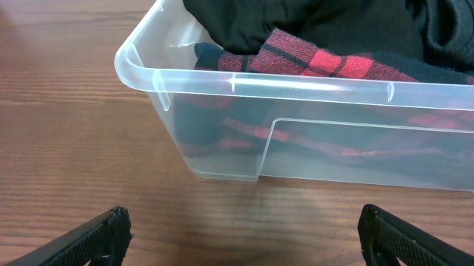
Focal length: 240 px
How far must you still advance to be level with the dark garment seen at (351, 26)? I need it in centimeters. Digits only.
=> 10.6
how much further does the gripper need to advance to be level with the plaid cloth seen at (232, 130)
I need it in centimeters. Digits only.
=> 8.3
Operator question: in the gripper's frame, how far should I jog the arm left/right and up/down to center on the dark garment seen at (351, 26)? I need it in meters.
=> 0.077 right and 0.066 up
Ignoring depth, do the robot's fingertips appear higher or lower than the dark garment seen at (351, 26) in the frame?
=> lower
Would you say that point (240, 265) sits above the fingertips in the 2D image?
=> no
